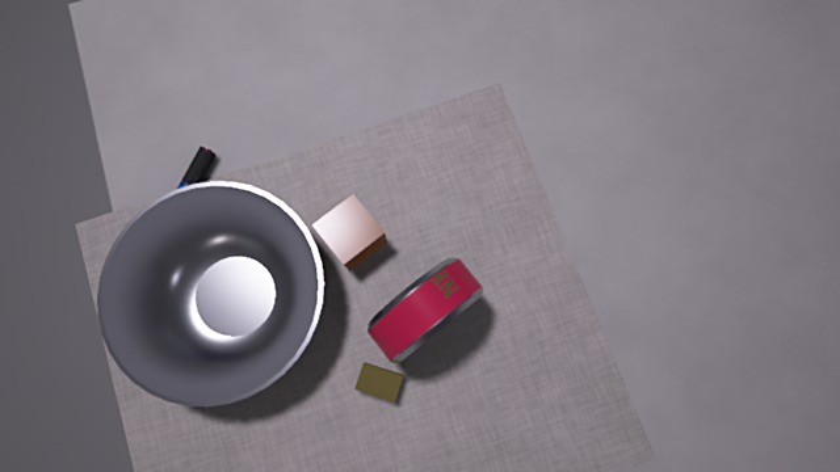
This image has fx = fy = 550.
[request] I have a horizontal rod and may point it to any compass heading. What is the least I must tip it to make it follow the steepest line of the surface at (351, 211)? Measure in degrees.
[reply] 0
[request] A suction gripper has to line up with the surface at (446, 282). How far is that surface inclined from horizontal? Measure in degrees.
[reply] 29
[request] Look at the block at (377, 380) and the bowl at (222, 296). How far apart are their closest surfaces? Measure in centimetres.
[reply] 4.9
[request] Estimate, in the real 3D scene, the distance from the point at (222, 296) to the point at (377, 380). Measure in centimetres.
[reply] 14.1
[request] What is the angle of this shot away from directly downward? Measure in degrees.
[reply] 11
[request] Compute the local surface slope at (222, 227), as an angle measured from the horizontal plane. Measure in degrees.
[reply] 44
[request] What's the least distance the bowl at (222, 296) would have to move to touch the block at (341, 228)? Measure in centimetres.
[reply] 0.9
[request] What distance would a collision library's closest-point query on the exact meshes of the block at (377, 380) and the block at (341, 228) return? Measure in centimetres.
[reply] 7.3
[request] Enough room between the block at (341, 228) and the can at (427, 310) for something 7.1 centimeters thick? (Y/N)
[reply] N.
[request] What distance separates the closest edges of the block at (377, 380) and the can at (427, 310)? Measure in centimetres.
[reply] 1.5
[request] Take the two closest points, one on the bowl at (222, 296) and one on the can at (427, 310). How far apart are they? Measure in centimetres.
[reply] 3.5
